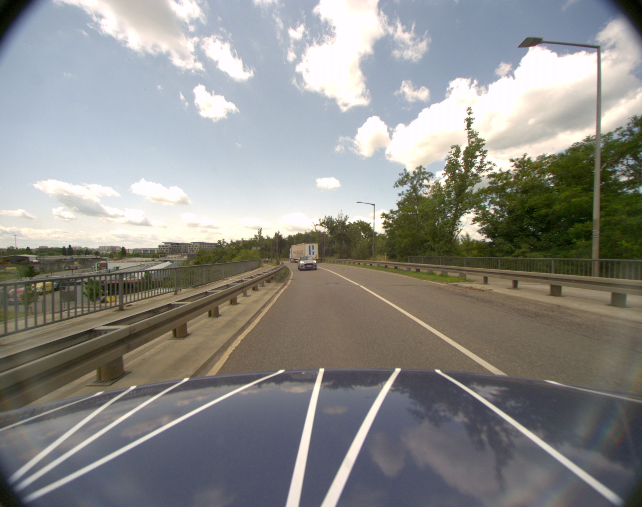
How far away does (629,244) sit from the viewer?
7.45 meters

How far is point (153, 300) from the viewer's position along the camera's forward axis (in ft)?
23.3

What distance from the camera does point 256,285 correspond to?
828 centimetres

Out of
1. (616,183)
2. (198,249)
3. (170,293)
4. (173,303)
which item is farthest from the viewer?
(198,249)

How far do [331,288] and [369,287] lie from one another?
181 centimetres

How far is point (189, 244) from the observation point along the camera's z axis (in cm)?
2501

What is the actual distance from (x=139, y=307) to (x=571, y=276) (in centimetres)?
1545

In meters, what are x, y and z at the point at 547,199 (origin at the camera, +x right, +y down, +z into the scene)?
(11.19, -2.80, 11.23)

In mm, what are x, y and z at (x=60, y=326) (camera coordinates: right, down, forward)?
(-5945, 1598, 5112)

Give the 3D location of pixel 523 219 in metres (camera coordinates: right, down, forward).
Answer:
(12.61, -2.28, 14.09)

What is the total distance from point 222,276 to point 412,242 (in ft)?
59.2

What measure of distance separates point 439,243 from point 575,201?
800cm

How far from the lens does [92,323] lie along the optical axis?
527 centimetres

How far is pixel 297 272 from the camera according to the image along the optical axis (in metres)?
22.0

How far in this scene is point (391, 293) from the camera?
29.7 ft

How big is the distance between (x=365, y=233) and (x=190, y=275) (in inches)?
2233

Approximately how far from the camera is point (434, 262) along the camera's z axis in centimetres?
1802

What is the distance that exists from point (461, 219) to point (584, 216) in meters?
6.36

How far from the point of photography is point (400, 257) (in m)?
24.9

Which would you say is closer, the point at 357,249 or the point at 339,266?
the point at 339,266

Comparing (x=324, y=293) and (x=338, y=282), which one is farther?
(x=338, y=282)

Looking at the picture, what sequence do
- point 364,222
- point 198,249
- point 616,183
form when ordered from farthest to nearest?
point 364,222, point 198,249, point 616,183
